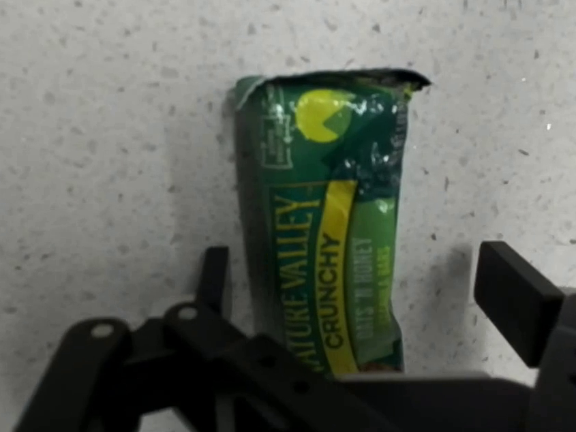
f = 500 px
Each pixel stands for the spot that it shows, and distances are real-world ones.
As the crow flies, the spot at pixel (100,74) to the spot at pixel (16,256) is 0.06 m.
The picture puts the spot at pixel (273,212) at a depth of 0.13 m.
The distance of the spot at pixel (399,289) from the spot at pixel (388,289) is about 0.03 m.
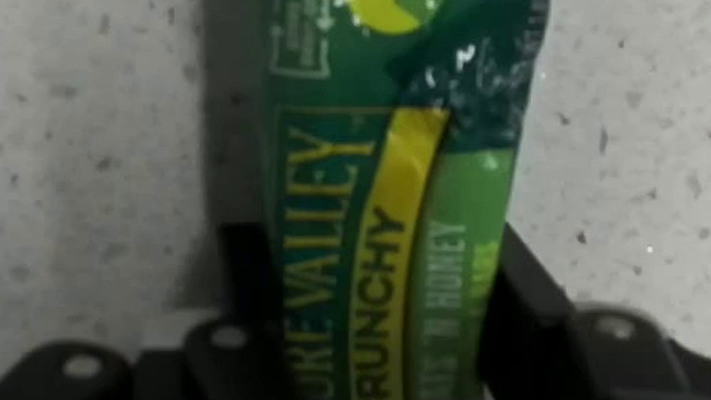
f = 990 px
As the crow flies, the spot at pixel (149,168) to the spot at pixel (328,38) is 0.05 m.
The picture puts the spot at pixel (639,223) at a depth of 0.19 m.
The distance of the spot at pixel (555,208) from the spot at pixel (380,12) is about 0.07 m.
